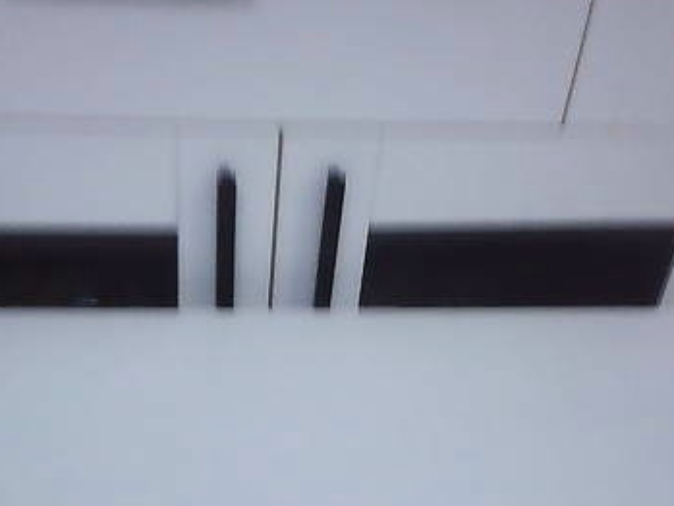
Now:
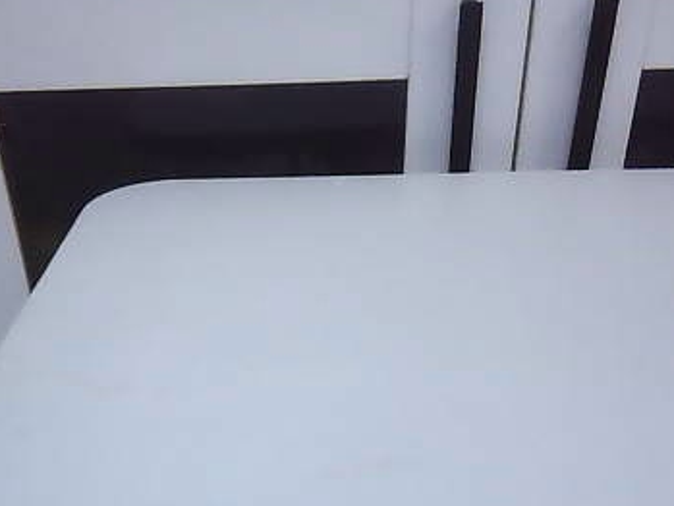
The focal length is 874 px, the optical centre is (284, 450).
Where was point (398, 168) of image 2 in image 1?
[173, 302]
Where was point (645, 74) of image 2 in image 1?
[372, 230]
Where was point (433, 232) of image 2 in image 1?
[193, 380]
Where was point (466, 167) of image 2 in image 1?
[230, 300]
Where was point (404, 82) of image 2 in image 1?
[174, 236]
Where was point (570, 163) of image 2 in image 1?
[316, 296]
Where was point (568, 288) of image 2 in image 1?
[294, 444]
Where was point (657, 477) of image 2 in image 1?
out of view
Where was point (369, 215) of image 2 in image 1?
[141, 359]
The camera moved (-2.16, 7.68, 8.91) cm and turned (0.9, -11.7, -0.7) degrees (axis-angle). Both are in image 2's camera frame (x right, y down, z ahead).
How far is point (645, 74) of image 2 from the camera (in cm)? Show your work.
In image 1: (372, 230)
Lens distortion: small
With the camera's turn undone = (372, 230) rotated by (-0.9, 11.7, 0.7) degrees = (561, 238)
Disparity in y = 238 − 74 = 164 px
Pixels from centre = 238 − 450 = -212 px
Depth = (focal length × move down − pixels from centre × move ahead) / disparity = (874 × 7.68 − (-212) × 8.91) / 164 = (6712.32 − (-1888.92)) / 164 = 8601.24 / 164 = 52.4 cm
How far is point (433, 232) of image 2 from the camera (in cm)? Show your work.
In image 1: (193, 380)
Lens distortion: small
With the camera's turn undone = (193, 380) rotated by (-0.9, 11.7, 0.7) degrees = (373, 394)
Disparity in y = 394 − 232 = 162 px
Pixels from centre = 394 − 450 = -56 px
Depth = (focal length × move down − pixels from centre × move ahead) / disparity = (874 × 7.68 − (-56) × 8.91) / 162 = (6712.32 − (-498.96)) / 162 = 7211.28 / 162 = 44.5 cm
